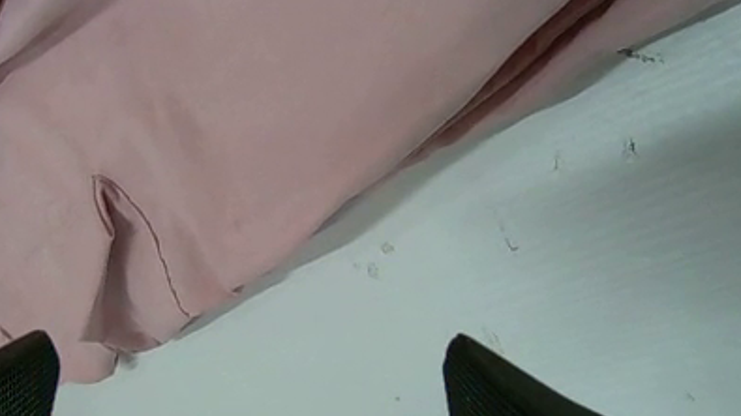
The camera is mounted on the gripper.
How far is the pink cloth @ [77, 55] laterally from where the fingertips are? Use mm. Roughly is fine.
82 left
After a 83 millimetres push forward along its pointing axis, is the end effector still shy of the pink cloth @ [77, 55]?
yep
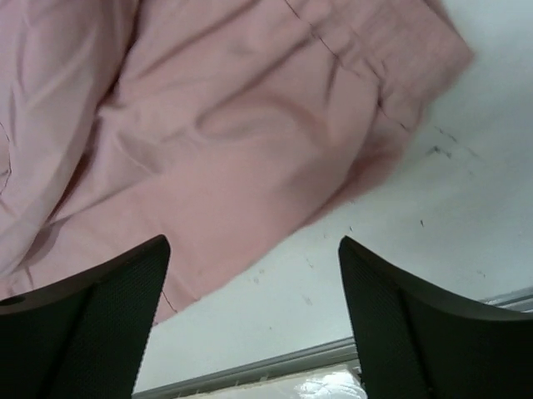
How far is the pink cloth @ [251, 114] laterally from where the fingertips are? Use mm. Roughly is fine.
3 left
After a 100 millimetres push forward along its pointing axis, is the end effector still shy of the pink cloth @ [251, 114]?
nope
